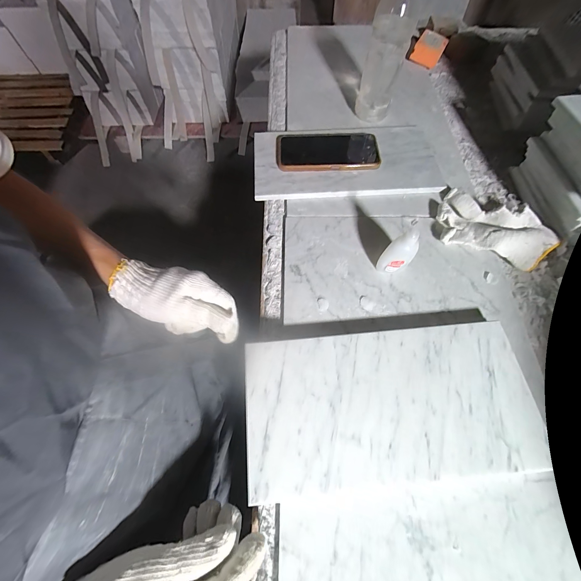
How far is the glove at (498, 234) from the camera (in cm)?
39.6
